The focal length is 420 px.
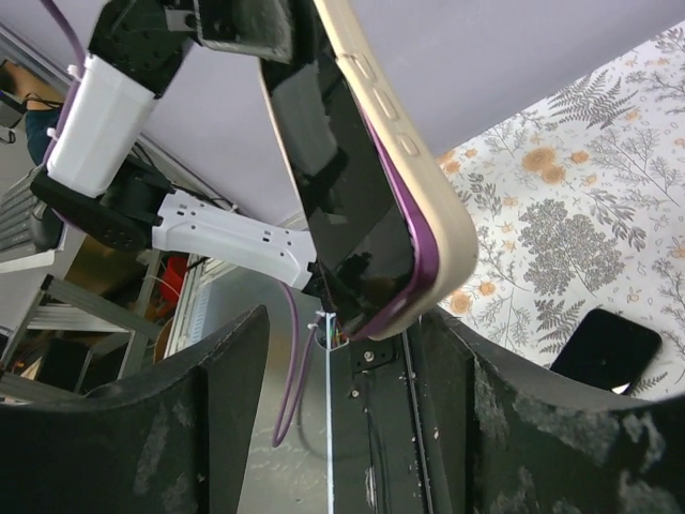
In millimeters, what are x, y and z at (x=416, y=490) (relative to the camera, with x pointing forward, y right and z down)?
(462, 78, 255)

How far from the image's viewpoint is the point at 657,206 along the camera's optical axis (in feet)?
1.53

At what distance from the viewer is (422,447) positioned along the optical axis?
0.49 metres

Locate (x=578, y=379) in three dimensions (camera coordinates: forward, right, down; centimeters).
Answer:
(41.9, 23.4, 11.9)

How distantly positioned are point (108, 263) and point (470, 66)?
2947 mm

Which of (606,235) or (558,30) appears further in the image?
(558,30)

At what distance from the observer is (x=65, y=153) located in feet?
1.27

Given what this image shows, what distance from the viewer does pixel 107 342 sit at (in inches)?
97.40

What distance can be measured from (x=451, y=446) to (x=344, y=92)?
100 mm

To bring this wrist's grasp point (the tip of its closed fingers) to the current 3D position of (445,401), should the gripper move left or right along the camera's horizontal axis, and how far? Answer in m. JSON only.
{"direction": "right", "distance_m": 0.028}

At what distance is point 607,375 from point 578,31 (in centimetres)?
52.9

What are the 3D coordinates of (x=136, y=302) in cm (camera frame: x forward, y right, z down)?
(261.3, -131.8, 25.7)

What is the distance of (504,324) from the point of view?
50.3cm

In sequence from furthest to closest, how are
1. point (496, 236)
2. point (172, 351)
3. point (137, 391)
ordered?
point (172, 351) > point (496, 236) > point (137, 391)

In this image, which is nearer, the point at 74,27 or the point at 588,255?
the point at 588,255

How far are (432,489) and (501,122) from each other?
555 millimetres

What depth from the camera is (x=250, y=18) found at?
6.74 inches

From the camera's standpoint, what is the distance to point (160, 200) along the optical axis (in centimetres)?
49.1

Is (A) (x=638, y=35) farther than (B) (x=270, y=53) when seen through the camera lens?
Yes

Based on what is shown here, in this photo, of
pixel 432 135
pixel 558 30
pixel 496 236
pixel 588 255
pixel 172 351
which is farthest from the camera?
pixel 172 351

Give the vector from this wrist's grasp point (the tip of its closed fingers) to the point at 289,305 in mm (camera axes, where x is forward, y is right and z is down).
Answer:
(615, -102, 61)

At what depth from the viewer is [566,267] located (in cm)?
49.4

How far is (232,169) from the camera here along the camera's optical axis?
0.81 m

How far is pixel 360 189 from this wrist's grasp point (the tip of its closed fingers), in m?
0.05

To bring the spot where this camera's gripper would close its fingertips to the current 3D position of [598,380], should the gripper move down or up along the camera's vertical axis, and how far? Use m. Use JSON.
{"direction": "down", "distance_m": 0.098}

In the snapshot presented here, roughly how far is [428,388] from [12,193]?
2.781 feet

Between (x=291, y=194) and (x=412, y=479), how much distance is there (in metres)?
0.58
